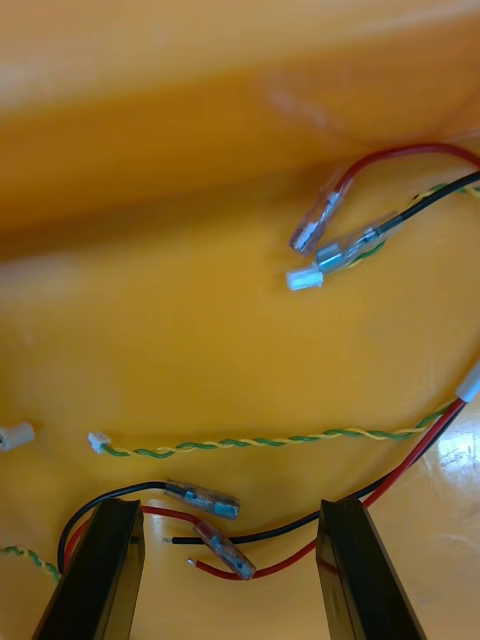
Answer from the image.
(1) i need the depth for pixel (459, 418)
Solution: 11.4 centimeters
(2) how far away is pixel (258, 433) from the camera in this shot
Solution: 11.4 centimeters
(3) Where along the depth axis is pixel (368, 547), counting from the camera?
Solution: 8.5 centimeters
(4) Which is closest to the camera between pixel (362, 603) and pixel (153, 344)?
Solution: Pixel (362, 603)
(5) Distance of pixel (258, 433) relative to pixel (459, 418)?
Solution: 5.9 centimeters
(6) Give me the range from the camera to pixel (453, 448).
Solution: 11.6 centimeters
